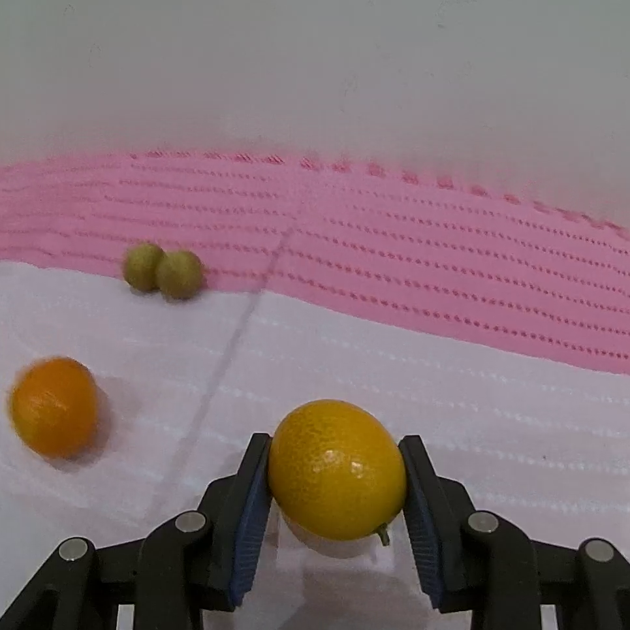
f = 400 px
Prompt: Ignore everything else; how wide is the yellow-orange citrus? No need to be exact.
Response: 36 millimeters

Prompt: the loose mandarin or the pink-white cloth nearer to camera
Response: the loose mandarin

